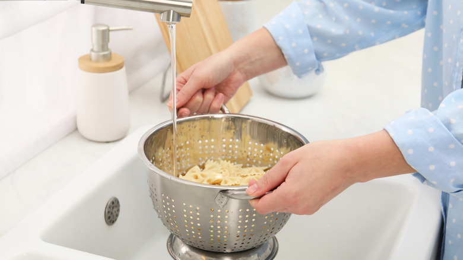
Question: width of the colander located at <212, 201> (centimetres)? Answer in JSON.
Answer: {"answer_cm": 19.8}

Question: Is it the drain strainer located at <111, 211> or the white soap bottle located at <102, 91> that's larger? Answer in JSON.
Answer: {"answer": "white soap bottle"}

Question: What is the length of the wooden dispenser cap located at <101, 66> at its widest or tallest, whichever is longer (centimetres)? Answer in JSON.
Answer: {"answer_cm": 6.6}

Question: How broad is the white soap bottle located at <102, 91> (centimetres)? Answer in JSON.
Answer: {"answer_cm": 7.6}

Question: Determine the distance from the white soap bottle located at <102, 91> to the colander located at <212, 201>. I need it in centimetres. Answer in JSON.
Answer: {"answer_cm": 34.2}

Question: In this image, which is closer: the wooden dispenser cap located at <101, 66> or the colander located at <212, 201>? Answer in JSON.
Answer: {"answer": "colander"}

